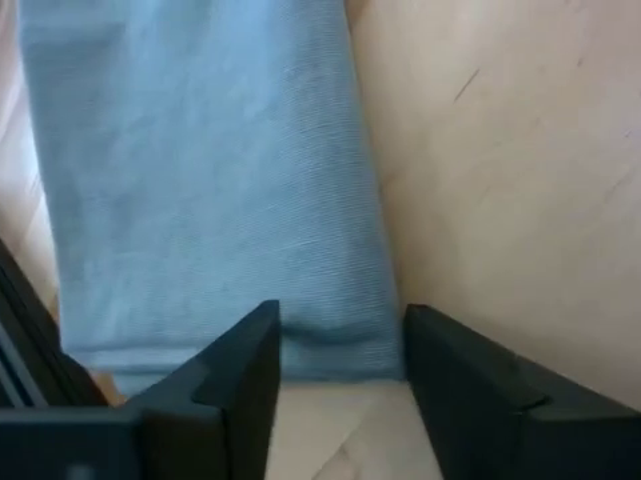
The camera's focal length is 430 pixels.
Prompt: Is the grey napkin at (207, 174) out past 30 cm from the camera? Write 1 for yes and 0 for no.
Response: 0

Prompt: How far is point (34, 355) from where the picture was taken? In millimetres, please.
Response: 174 mm

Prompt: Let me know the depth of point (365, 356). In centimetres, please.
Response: 10.4 cm

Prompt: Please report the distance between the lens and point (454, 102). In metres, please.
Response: 0.104 m

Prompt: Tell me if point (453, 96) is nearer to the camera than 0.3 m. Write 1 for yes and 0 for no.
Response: 1

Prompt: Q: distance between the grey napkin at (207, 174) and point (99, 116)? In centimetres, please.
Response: 5.5 cm

